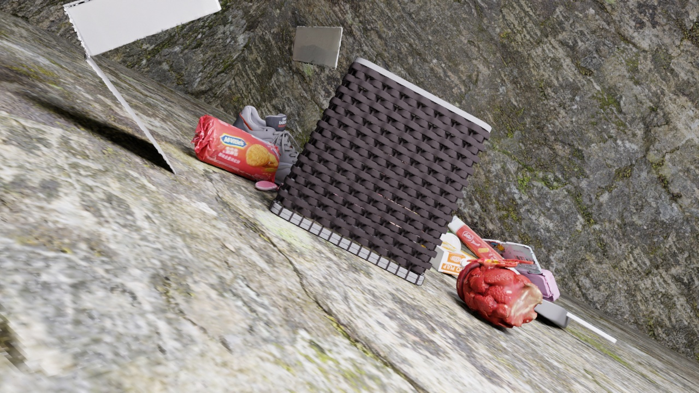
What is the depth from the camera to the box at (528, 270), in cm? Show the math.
Edge pixels: (492, 239), (555, 300)
True size parallel to the image plane ≈ 21.0 cm
Size in the image = √((555 - 492)² + (300 - 239)²) = 88 px
Focal length ≈ 500 px
Distance = focal length × true size / size in the image = 500 × 21.0 / 88 = 119.3 cm
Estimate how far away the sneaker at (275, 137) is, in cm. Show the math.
Edge pixels: (244, 107), (290, 171)
True size parallel to the image plane ≈ 16.0 cm
Size in the image = √((290 - 244)² + (171 - 107)²) = 79 px
Distance = focal length × true size / size in the image = 500 × 16.0 / 79 = 101.3 cm
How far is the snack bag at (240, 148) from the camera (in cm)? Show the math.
Edge pixels: (194, 133), (278, 165)
True size parallel to the image plane ≈ 15.4 cm
Size in the image = √((278 - 194)² + (165 - 133)²) = 90 px
Distance = focal length × true size / size in the image = 500 × 15.4 / 90 = 85.6 cm
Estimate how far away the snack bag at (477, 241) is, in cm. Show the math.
Edge pixels: (453, 216), (501, 259)
True size parallel to the image plane ≈ 15.4 cm
Size in the image = √((501 - 453)² + (259 - 216)²) = 64 px
Distance = focal length × true size / size in the image = 500 × 15.4 / 64 = 120.3 cm
